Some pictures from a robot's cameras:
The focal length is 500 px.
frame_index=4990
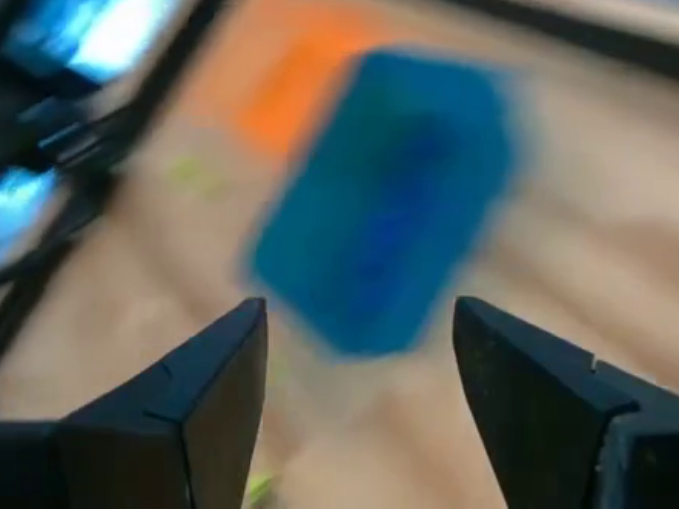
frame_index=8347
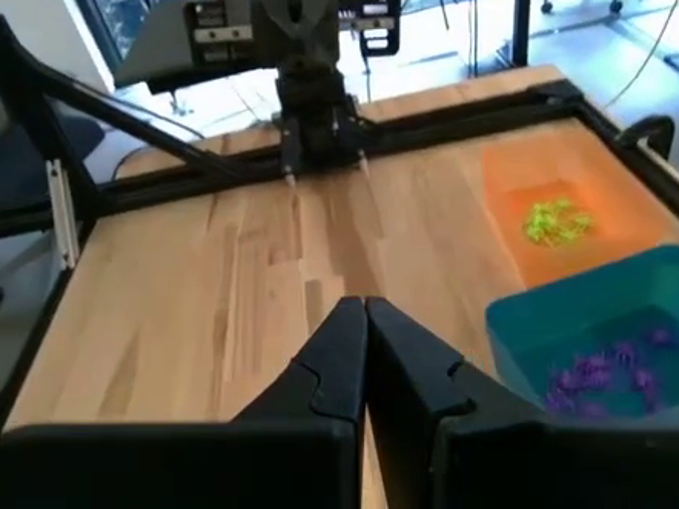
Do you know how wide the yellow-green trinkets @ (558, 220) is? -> roughly 74 mm
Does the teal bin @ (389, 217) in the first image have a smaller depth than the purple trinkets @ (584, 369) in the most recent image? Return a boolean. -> true
